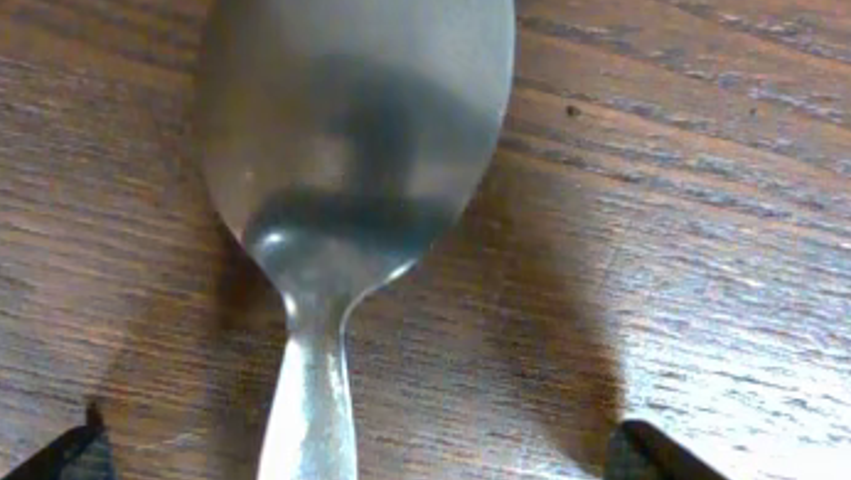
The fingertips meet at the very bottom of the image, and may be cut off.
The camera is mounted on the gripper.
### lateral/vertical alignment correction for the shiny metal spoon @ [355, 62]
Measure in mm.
0 mm to the left, then 50 mm up

